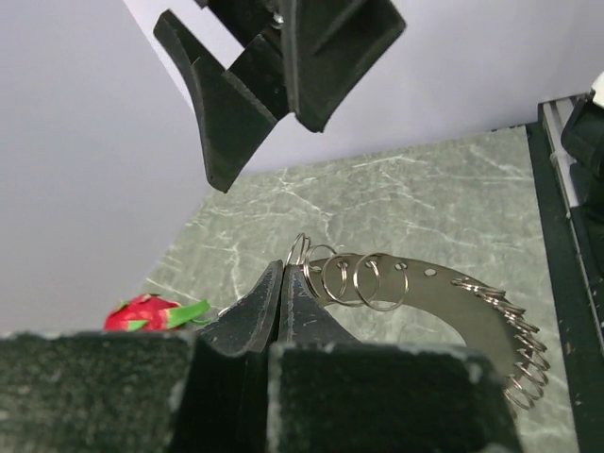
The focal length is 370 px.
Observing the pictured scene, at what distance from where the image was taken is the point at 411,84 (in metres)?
0.694

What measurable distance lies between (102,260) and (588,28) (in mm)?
899

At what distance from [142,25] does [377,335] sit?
77.3cm

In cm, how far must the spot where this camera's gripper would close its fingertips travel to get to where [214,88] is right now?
15.1

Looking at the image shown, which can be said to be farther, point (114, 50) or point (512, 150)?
point (114, 50)

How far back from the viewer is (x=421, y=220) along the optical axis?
0.570 meters

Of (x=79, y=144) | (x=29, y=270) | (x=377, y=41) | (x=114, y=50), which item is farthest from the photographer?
(x=114, y=50)

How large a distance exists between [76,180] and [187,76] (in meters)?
0.522

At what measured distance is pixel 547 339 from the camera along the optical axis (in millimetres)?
376

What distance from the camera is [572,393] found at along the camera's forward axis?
0.338 m

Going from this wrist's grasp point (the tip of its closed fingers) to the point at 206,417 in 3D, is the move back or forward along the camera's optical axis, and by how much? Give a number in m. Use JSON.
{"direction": "back", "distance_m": 0.106}

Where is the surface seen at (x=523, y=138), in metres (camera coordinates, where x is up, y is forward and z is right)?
(0.151, 0.610, 0.371)

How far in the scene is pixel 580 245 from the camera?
1.423ft

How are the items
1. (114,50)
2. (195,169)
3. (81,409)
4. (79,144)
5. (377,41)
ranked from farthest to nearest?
1. (195,169)
2. (114,50)
3. (79,144)
4. (377,41)
5. (81,409)

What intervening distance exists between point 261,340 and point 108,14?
0.857 meters

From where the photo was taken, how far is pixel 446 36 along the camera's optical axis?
620mm

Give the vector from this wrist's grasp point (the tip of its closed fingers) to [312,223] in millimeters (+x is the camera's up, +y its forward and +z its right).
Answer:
(28, 529, 28)

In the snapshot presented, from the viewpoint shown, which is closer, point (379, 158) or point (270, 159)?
point (379, 158)

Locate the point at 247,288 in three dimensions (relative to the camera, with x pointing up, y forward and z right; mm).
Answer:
(-100, 621, -89)

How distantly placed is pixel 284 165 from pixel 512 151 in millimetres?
510

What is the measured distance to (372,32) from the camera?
17.7cm

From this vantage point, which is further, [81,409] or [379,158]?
[379,158]

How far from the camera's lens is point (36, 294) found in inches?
23.07

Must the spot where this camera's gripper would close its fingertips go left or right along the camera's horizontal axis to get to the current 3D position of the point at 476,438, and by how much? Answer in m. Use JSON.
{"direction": "right", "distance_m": 0.019}

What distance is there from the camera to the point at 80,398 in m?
0.030

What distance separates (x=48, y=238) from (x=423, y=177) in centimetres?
64.1

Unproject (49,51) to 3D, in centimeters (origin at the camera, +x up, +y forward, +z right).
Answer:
(30.0, 61.8, -42.5)
